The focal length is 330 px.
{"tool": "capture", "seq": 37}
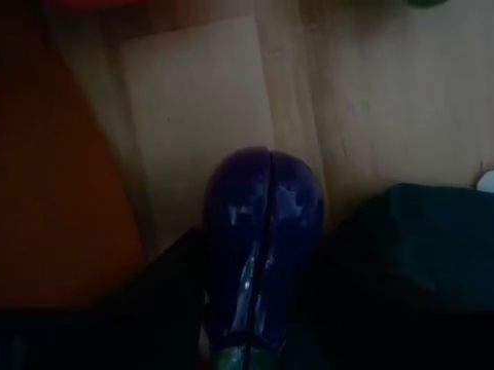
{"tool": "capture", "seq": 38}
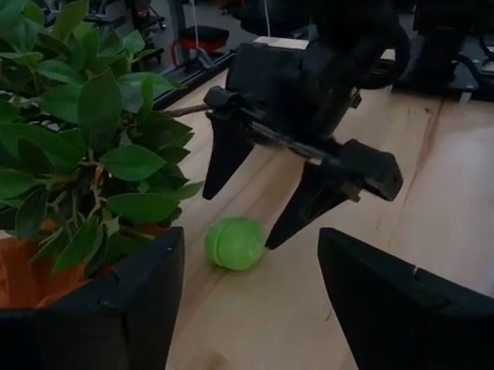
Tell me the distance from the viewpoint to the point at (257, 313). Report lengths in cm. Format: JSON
{"result_cm": 27.2}
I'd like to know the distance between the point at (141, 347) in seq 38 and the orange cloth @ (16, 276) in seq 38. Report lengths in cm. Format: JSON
{"result_cm": 26.8}
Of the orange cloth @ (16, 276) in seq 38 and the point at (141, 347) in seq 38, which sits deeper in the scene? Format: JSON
{"result": "orange cloth @ (16, 276) in seq 38"}
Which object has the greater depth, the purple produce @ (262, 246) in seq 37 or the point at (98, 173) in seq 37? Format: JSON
{"result": "point at (98, 173) in seq 37"}
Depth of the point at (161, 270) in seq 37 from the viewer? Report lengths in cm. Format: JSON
{"result_cm": 7.3}
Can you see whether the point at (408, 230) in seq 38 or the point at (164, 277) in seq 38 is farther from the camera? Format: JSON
{"result": "point at (408, 230) in seq 38"}
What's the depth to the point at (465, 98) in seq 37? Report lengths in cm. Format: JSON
{"result_cm": 10.8}
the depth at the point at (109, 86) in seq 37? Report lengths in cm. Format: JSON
{"result_cm": 10.0}
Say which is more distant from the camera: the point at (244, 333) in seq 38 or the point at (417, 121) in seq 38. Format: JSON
{"result": "point at (417, 121) in seq 38"}
